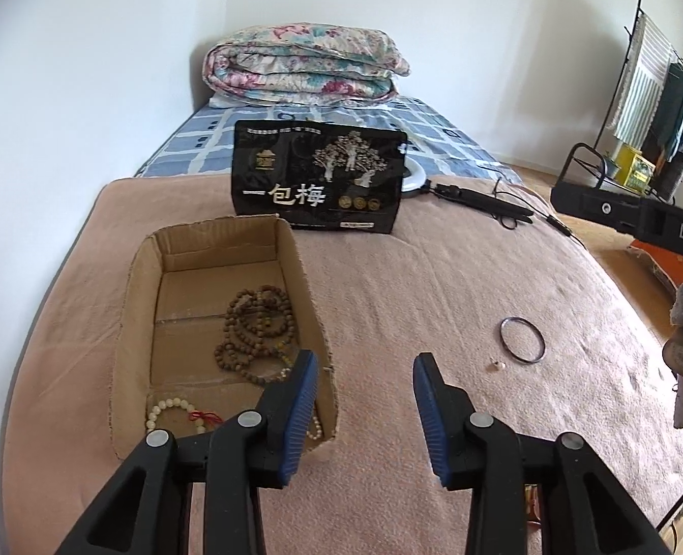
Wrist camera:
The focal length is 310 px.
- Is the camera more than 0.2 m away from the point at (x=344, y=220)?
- Yep
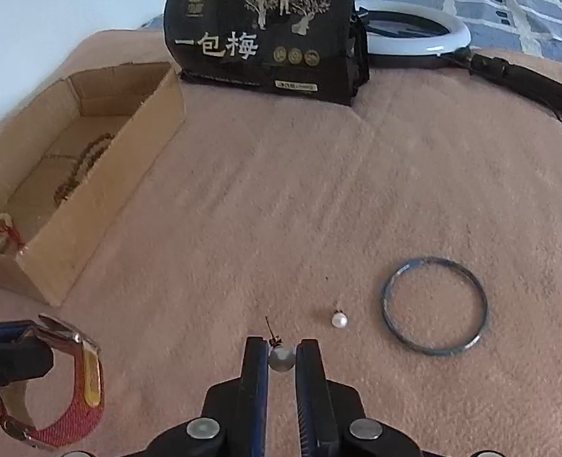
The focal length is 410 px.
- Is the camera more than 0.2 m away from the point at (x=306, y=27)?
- Yep
